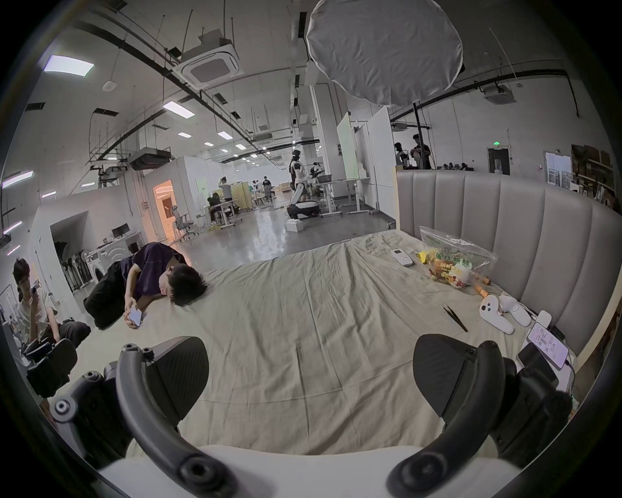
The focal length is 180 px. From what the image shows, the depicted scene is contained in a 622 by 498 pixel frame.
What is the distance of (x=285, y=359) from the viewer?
39.0 cm

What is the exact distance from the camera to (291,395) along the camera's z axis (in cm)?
29.9

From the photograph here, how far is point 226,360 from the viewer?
39.6 centimetres

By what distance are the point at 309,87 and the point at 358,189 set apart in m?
4.211

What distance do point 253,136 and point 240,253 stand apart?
594.1 centimetres

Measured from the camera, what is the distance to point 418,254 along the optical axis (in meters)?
0.686

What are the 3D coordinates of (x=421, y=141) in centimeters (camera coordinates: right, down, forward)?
(79.9, -78.0, 102.5)

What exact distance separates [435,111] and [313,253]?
842.6 centimetres

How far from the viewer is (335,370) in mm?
343

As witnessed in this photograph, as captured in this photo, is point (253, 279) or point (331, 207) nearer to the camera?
point (253, 279)

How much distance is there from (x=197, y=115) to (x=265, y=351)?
24.553 ft

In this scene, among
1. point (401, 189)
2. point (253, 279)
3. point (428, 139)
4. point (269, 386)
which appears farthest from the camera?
point (428, 139)

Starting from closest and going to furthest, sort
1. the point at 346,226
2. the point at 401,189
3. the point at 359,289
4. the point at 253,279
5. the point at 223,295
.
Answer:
the point at 359,289 → the point at 223,295 → the point at 253,279 → the point at 401,189 → the point at 346,226

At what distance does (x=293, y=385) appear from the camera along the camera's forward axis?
1.057 feet

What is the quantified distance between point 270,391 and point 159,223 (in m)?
7.847

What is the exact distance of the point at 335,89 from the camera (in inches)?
176.78

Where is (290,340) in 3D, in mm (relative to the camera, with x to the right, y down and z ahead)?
(-56, 242, 445)

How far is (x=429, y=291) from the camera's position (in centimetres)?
49.8

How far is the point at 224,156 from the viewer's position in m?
6.323

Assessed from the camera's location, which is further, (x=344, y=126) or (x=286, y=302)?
(x=344, y=126)

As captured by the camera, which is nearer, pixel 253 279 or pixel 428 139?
pixel 253 279

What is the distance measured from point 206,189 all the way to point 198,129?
250.2 cm

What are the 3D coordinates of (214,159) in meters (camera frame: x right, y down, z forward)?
(-3.954, -3.681, 6.279)
